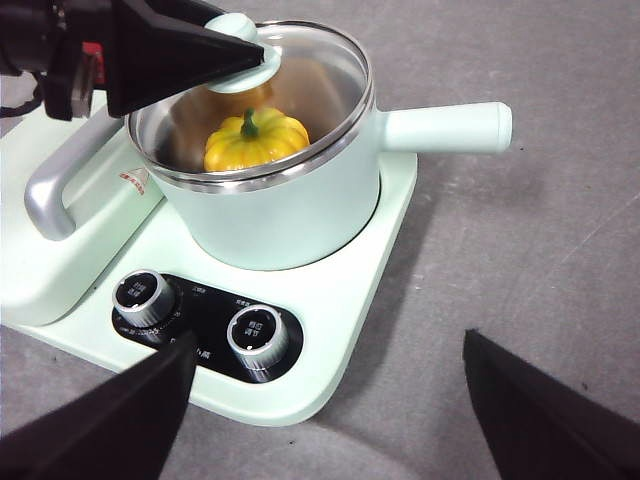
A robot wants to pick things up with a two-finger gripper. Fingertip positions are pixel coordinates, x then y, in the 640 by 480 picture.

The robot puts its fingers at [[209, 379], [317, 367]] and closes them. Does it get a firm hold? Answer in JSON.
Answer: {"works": false, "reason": "slips"}

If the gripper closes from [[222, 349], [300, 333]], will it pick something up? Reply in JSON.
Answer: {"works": true}

